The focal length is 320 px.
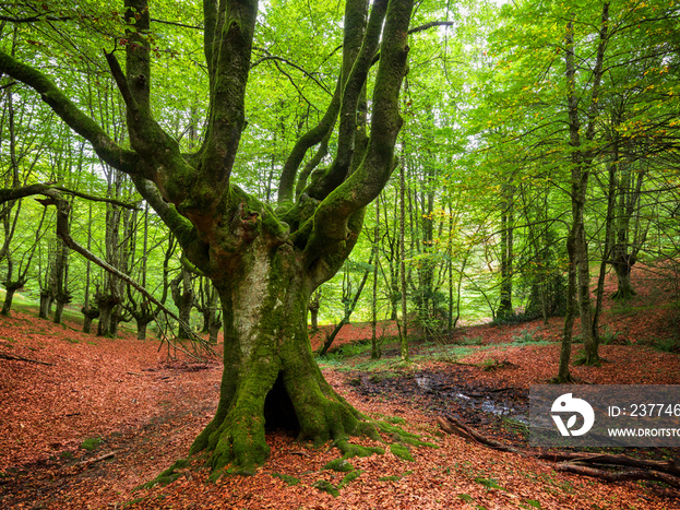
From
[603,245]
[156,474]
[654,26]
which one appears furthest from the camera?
[603,245]

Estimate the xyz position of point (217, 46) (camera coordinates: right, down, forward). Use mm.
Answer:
(-1674, -2879, 4542)

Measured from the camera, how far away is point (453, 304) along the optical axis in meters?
18.1

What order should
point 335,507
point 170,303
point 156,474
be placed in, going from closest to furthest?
point 335,507, point 156,474, point 170,303

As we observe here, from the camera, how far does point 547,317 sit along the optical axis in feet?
49.6

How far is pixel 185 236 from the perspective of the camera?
4.64 m

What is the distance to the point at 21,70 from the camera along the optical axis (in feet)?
14.6

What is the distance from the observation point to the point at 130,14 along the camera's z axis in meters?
4.39

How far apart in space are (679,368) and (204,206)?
34.6 ft

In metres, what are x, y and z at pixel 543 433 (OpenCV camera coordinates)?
(3.32, 2.90, 5.07)

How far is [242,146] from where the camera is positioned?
14.3 meters

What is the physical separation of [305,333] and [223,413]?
4.47 ft

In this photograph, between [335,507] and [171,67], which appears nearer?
[335,507]

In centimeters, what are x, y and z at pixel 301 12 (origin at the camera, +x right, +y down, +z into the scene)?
(-99, -646, 865)

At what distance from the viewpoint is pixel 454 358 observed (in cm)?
1115

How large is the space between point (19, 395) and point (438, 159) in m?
16.7

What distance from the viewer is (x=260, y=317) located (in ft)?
13.7

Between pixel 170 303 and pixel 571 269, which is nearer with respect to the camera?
pixel 571 269

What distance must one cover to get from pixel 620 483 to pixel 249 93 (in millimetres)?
12384

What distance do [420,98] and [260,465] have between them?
1187 cm

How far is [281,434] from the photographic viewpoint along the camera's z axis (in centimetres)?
421

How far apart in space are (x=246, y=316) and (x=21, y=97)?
1196 cm
